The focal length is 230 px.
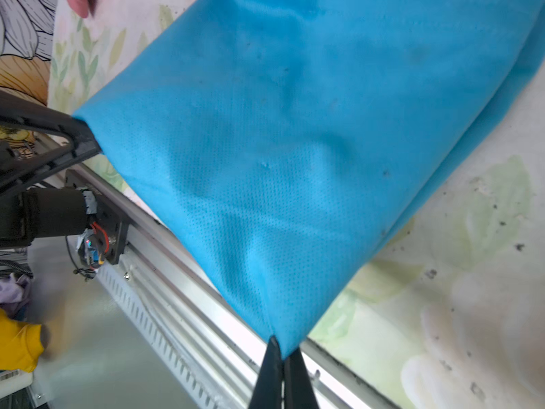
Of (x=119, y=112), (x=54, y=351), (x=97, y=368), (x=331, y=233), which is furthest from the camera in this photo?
(x=54, y=351)

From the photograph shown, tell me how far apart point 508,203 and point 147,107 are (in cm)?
19.3

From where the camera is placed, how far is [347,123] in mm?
121

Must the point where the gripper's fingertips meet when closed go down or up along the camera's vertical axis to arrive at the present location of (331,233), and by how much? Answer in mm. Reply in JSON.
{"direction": "up", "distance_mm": 43}

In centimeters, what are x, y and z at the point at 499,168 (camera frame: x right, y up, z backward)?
(11.5, 1.7, -11.1)

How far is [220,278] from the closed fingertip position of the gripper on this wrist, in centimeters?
3.7

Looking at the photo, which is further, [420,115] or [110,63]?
[110,63]

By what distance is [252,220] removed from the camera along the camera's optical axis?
10.2 cm

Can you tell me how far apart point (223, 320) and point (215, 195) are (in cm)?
15.7

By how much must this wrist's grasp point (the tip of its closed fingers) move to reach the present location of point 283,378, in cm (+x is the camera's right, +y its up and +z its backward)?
(0.0, 0.6, 2.5)

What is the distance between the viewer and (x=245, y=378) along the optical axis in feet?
0.66

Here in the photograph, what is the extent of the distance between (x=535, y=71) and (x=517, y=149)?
0.03 m

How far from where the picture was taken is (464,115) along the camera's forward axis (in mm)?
106

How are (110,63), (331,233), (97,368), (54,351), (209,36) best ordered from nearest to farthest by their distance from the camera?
(331,233), (209,36), (110,63), (97,368), (54,351)

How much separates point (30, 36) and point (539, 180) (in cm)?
75.7

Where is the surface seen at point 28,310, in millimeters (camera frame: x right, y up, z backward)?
(-577, -234, -558)

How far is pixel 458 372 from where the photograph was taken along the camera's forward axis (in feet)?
0.39

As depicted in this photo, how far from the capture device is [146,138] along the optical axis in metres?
0.12

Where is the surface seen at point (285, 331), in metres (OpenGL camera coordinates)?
(0.005, -0.044, -0.082)

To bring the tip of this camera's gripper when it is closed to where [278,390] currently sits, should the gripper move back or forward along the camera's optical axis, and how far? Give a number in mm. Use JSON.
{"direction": "back", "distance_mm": 30}

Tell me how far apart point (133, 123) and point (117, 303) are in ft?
0.99

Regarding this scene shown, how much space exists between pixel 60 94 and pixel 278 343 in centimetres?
57.7

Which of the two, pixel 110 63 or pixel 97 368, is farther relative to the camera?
pixel 97 368

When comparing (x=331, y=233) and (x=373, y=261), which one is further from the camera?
(x=373, y=261)

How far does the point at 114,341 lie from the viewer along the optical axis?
33.4cm

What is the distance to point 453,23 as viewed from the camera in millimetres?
114

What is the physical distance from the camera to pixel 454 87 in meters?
0.11
